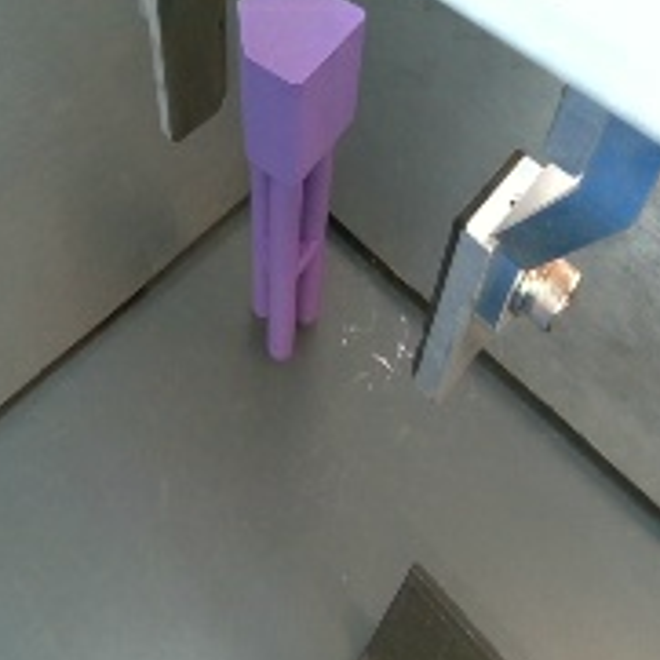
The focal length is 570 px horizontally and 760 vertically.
I'm checking: the point at (486,505) further than 200 mm from the camera? Write 1 for yes and 0 for no.
1
Checking: how far is the upright light-purple plastic three-pronged peg at (297,165) from my camera right now (mm)? Leave out the unit.
242
Straight-line distance, the upright light-purple plastic three-pronged peg at (297,165) to the point at (508,198) (mm)? Leave out the unit.
142
How far does the point at (592,286) sit from the point at (486,505) (mm)? Leave out the unit.
105
